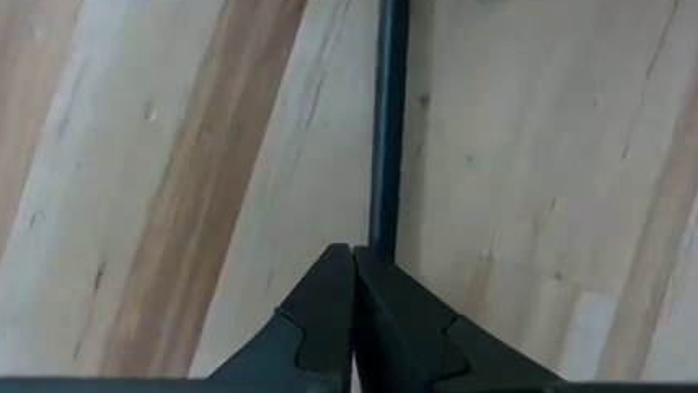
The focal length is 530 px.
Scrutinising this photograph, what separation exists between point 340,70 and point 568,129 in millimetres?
53

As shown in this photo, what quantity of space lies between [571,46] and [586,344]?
6.7cm

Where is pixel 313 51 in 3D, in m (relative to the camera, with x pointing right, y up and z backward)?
(-0.008, 0.031, -0.111)

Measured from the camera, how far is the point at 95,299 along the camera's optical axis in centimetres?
10.7

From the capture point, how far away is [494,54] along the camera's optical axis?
0.117 meters

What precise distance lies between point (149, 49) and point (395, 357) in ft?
0.256

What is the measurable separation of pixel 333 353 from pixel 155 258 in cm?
5.9

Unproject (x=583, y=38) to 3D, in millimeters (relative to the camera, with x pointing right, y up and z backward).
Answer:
(52, 35, -120)

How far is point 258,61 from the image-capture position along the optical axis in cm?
11.0

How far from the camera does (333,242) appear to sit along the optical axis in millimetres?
114

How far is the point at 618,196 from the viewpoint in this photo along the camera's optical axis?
0.123 m

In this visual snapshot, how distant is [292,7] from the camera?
0.110 meters

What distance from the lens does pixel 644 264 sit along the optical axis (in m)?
0.125

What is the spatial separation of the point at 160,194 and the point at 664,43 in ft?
0.383

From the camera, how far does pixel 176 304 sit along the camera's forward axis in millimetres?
109

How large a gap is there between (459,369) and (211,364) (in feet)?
0.219

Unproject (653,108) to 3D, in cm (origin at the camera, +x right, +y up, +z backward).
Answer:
(6.9, 2.0, -12.4)

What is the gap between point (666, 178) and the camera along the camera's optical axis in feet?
0.409
